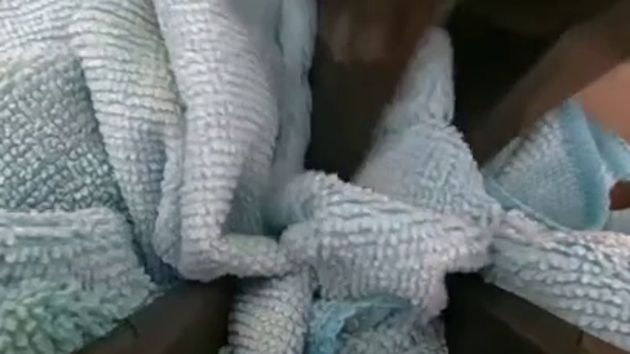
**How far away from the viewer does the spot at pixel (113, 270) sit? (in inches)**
4

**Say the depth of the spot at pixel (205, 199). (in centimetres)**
9

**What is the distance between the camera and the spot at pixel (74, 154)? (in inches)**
4

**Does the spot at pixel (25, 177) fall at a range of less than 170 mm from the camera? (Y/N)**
Y

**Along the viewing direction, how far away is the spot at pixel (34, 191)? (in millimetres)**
99

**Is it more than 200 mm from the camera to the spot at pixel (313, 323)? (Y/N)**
N

